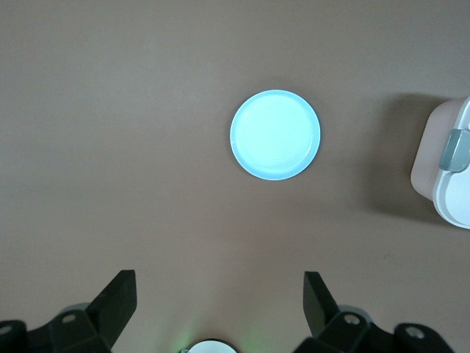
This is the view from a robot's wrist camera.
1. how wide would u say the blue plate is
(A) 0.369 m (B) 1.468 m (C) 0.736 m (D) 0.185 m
D
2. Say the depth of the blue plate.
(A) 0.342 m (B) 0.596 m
B
